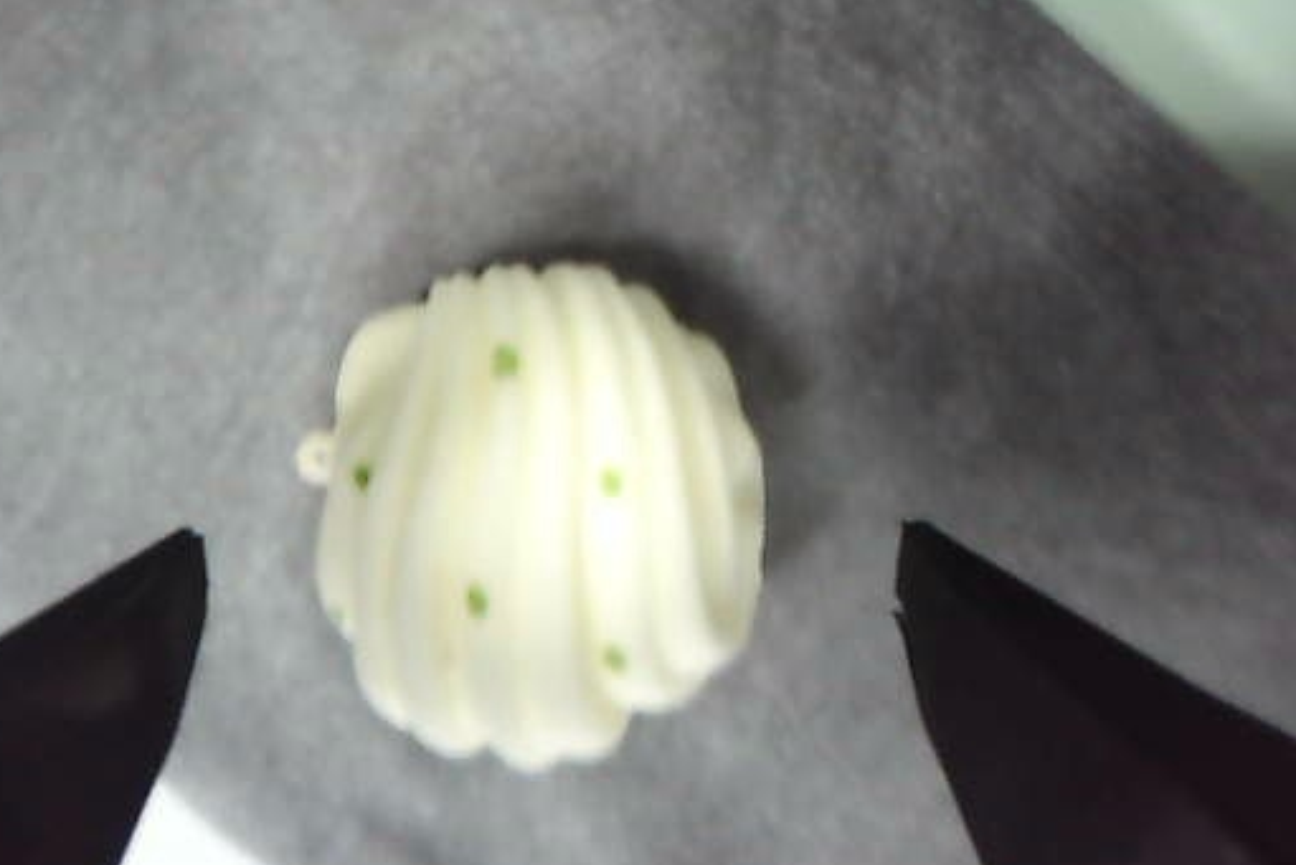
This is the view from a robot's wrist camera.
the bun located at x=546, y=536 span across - 52 millimeters
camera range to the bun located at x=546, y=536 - 120 millimeters
